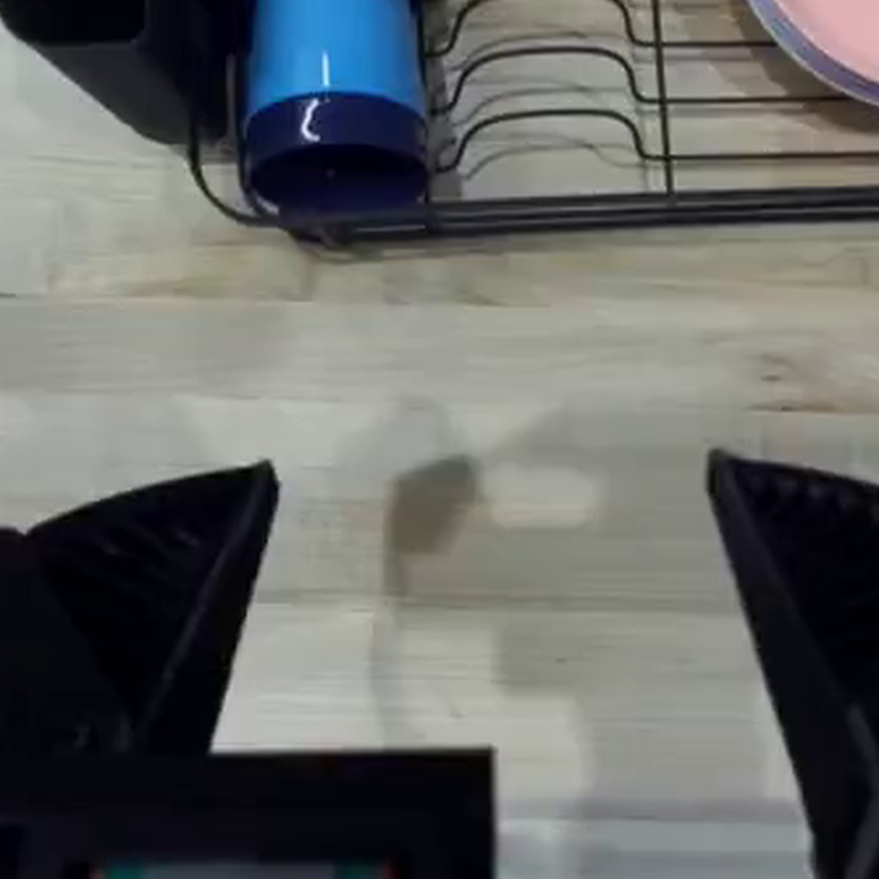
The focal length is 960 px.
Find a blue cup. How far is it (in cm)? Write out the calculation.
Location: (337, 93)
Endpoints: (247, 76), (421, 76)
Apparent size = 421 - 247 = 174 px
Physical size ≈ 6.6 cm
Distance from the camera = focal length × physical size / apparent size = 960 × 6.6 / 174 = 36.4 cm
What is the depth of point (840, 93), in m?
0.44
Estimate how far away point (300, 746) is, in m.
0.42
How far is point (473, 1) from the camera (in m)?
0.45
